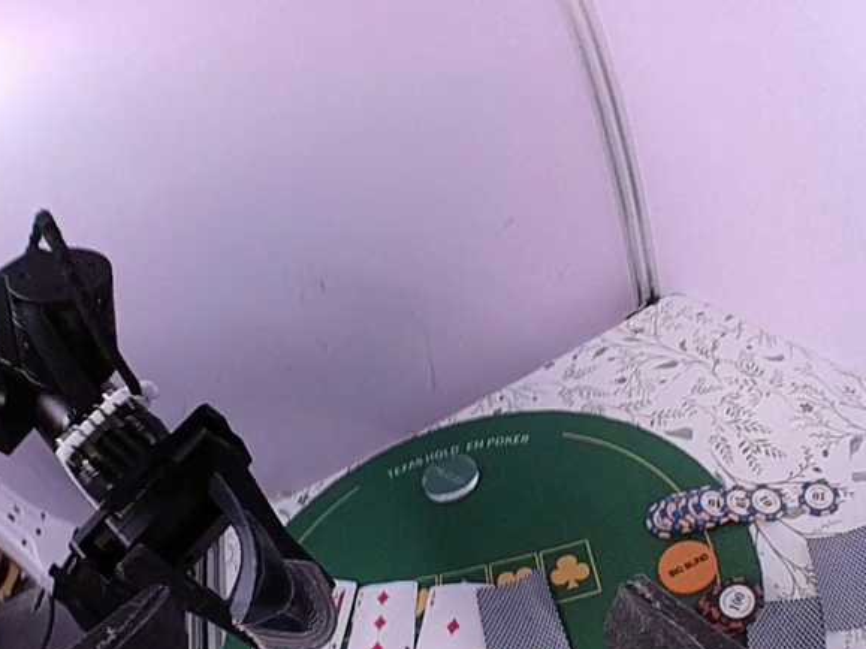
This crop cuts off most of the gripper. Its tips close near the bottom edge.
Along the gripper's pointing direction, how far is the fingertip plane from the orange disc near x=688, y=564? 16.4 centimeters
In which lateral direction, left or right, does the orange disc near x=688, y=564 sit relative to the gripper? right
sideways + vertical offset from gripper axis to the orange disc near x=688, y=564 right 23.2 centimeters / down 19.9 centimeters
